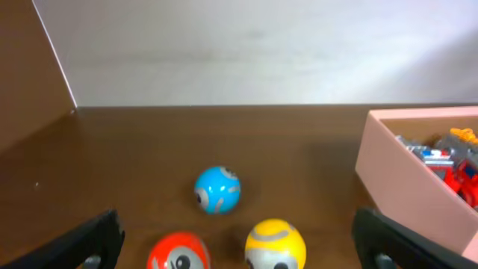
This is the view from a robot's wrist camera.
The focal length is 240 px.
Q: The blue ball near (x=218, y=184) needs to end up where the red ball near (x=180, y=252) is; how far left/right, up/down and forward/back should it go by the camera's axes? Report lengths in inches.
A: 1.0 inches to the left, 1.7 inches down and 3.3 inches back
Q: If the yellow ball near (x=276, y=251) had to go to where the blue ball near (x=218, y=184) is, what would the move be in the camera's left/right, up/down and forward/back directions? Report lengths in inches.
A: 2.3 inches to the left, 1.7 inches up and 3.2 inches forward
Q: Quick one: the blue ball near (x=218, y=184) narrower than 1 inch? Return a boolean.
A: False
